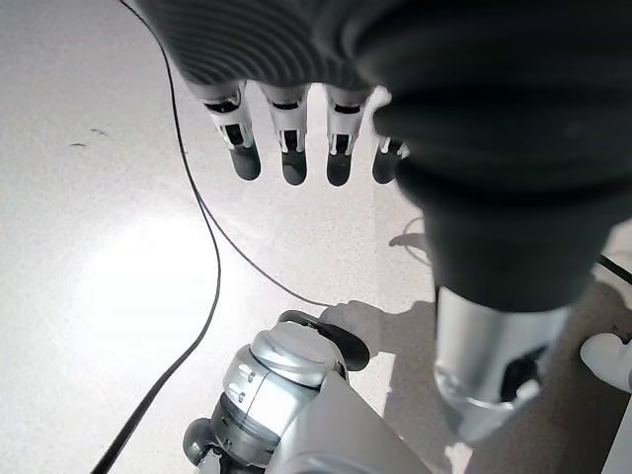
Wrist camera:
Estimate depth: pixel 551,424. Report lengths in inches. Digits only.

25

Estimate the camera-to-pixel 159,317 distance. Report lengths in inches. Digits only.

24

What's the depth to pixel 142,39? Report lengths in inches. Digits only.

27

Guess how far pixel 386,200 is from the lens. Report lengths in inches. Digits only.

27

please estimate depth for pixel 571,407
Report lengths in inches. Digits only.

25

